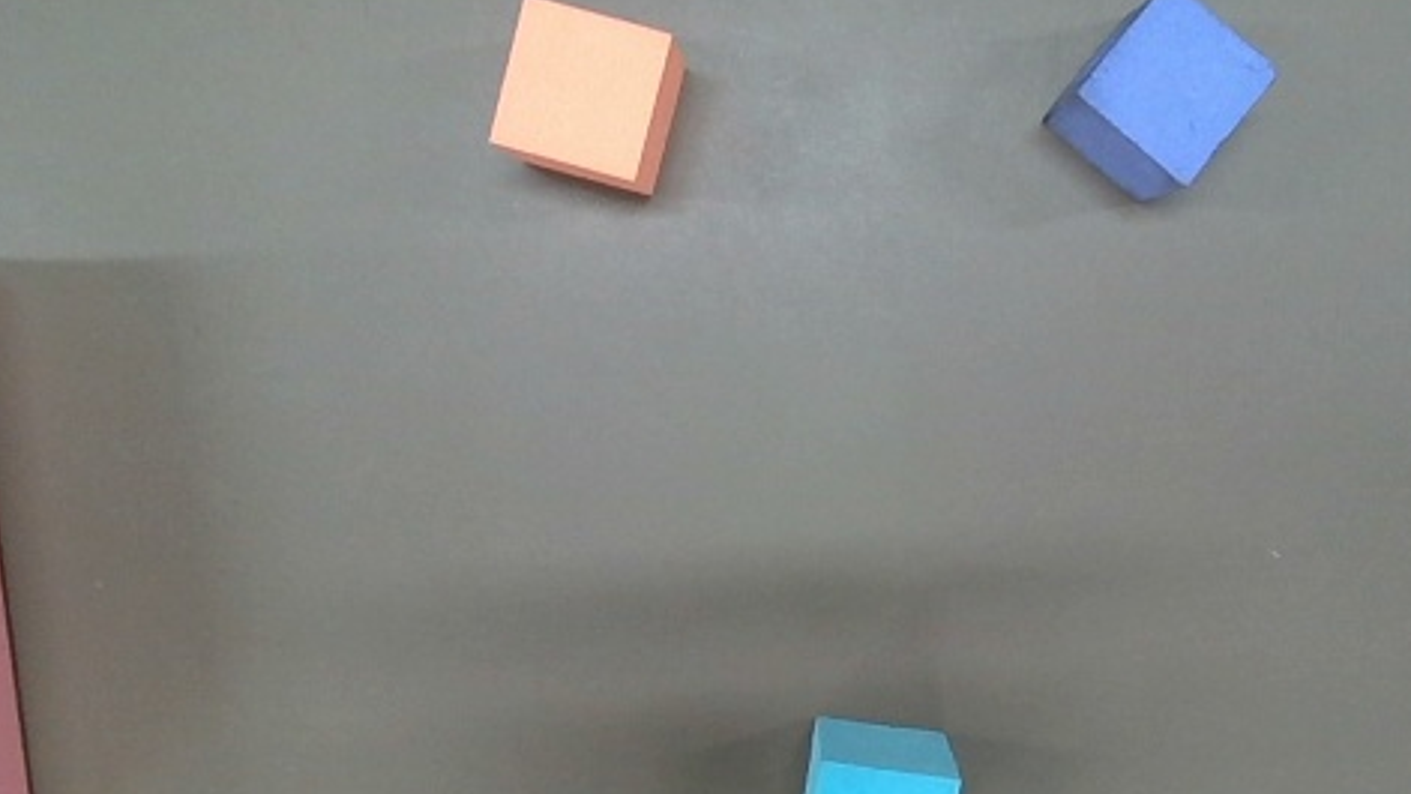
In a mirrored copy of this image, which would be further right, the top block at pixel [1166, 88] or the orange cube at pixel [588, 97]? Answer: the orange cube
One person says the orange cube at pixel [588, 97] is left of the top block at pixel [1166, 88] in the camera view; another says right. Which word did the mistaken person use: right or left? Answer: right
